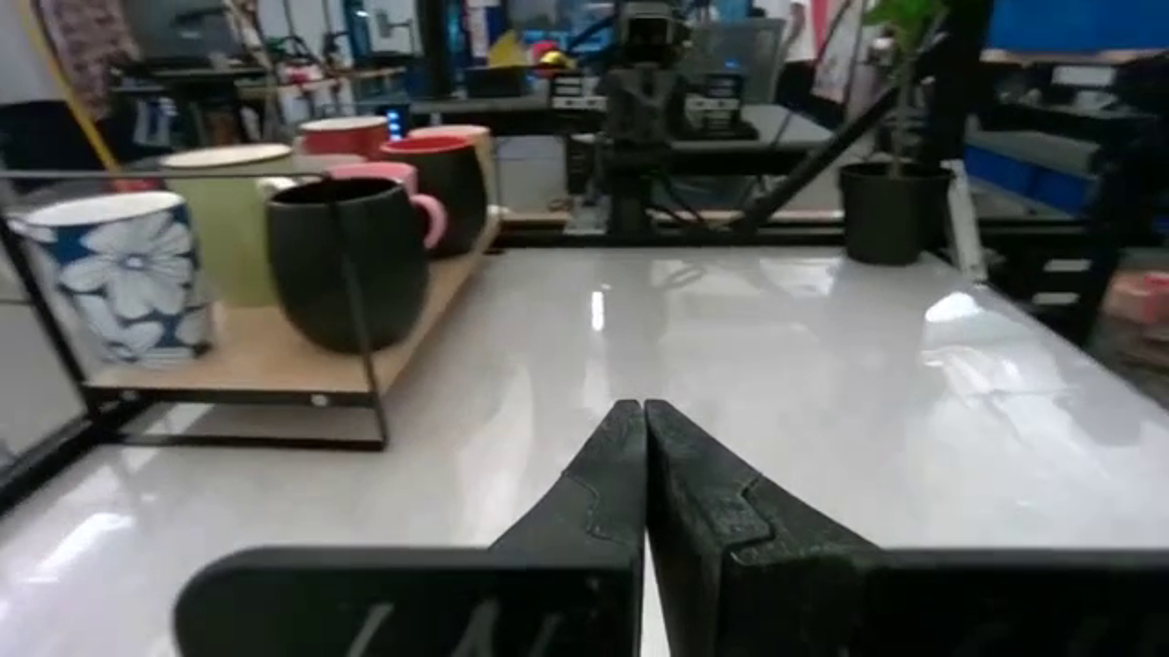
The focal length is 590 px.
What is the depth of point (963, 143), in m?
0.683
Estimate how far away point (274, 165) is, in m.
0.482
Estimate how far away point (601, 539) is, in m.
0.061
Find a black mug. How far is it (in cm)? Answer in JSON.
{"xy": [384, 236], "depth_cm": 38.1}
